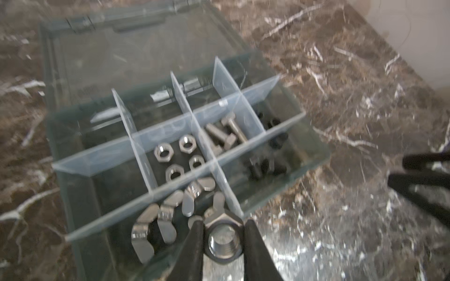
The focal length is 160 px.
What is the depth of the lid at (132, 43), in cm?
28.0
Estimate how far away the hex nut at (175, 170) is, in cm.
20.2
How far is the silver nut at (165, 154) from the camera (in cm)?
20.8
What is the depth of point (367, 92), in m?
0.342
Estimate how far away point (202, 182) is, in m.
0.213
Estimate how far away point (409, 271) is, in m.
0.226
